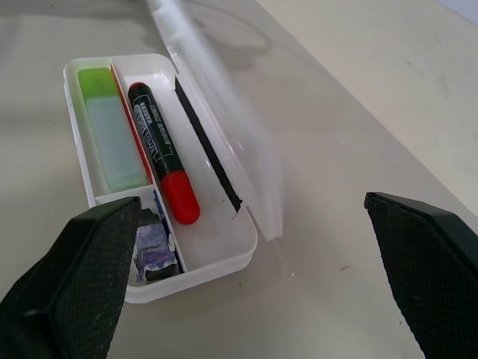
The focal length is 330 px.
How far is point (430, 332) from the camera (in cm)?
7.1
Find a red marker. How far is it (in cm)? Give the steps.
Position in the image: (152, 131)
Edges: (151, 158), (175, 148)
Size in pixels = √((175 - 151)² + (158 - 148)²) = 26 px
Real size ≈ 1.8 cm
Distance = focal length · real size / size in pixels = 330 · 1.8 / 26 = 22.8 cm
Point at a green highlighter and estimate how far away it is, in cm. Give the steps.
Position in the image: (119, 157)
Edges: (92, 134), (127, 123)
Size in pixels = √((127 - 92)² + (134 - 123)²) = 37 px
Real size ≈ 2.5 cm
Distance = focal length · real size / size in pixels = 330 · 2.5 / 37 = 22.3 cm
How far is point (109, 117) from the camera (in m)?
0.241
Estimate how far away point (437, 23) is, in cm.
53.6
